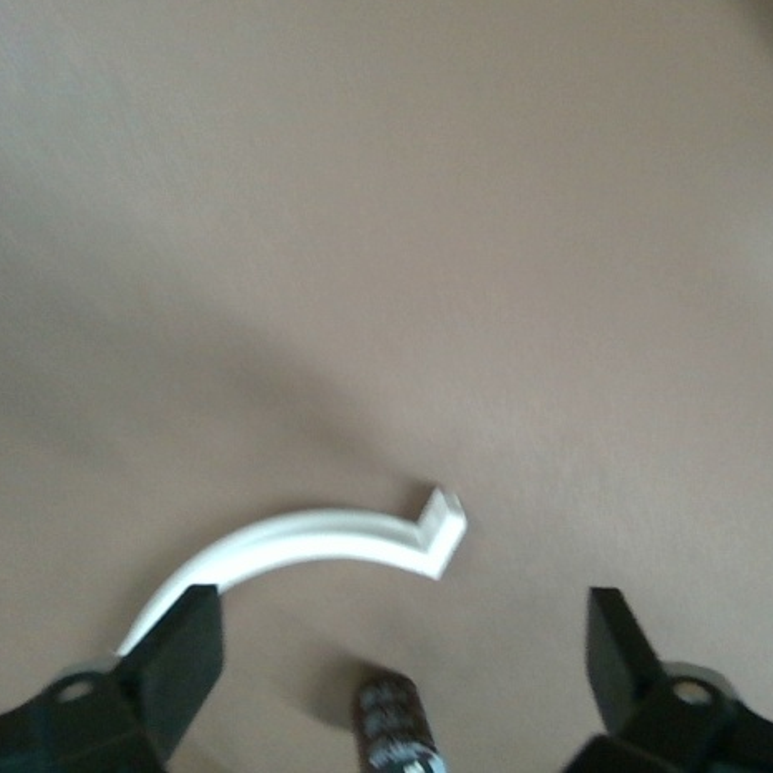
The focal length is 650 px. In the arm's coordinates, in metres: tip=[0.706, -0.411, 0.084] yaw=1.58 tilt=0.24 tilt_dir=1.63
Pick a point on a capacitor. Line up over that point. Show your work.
Capacitor: pixel (395, 724)
Spot straight below the gripper: (372, 545)
Offset right in the picture ≈ 0.006 m
Offset up in the picture ≈ -0.065 m
Picture right, in the arm's axes = (cos(yaw), sin(yaw)) = (cos(1.58), sin(1.58)) = (-0.009, 1.000)
Picture up, in the arm's axes = (-sin(yaw), cos(yaw)) = (-1.000, -0.009)
Move = offset right × picture right + offset up × picture up = 0.006 × (-0.009, 1.000) + (-0.065) × (-1.000, -0.009) = (0.065, 0.007) m
Goal = tip + move = (0.706, -0.411) + (0.065, 0.007) = (0.771, -0.404) m
Length of the move = √(0.065² + 0.007²) = 0.065 m
Lined up before the move (within 0.02 m)? 0.065 ≥ 0.02, so no
